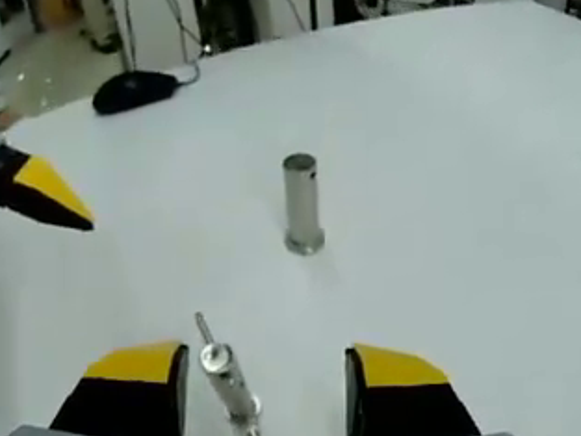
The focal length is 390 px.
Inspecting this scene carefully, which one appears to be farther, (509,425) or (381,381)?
(509,425)

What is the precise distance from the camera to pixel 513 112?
1.208ft

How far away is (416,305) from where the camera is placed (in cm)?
22.1

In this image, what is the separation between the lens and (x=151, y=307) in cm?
23.2

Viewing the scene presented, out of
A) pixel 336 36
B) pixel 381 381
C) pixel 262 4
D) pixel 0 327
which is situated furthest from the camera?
pixel 262 4

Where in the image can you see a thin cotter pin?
(203, 329)

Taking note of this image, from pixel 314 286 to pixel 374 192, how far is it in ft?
0.321

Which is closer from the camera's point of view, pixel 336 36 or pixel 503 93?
pixel 503 93

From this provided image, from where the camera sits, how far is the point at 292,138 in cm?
35.8

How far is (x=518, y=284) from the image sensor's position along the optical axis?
22.0 cm

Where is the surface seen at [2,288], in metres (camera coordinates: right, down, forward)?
(-0.218, 0.061, 0.242)

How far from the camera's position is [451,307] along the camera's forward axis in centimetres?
21.7

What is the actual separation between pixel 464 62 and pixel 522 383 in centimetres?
43.4

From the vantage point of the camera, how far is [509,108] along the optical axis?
375 millimetres

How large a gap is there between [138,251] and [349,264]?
14.8cm

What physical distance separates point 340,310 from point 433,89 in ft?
0.996

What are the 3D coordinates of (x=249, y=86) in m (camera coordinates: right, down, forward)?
(-0.048, -0.157, 0.451)

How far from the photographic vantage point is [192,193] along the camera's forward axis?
312 millimetres
